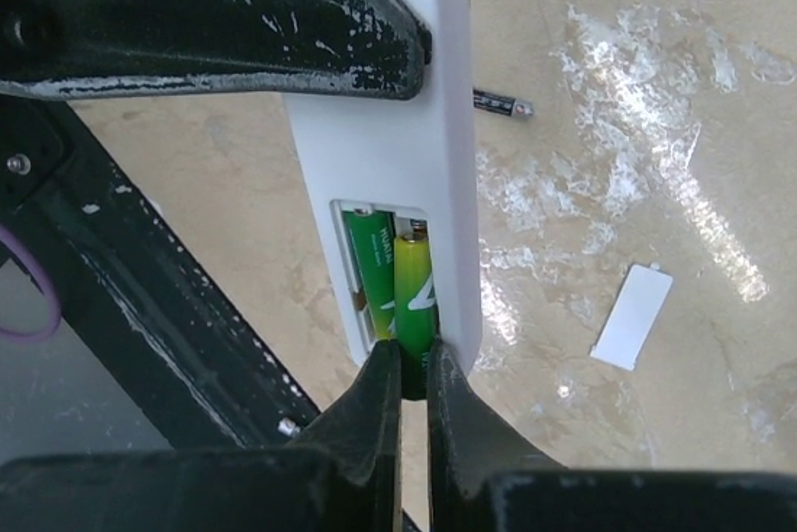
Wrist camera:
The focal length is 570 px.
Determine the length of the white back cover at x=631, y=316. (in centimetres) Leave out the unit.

6.2

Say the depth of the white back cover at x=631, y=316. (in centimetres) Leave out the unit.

32.6

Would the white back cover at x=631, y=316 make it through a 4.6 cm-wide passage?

yes

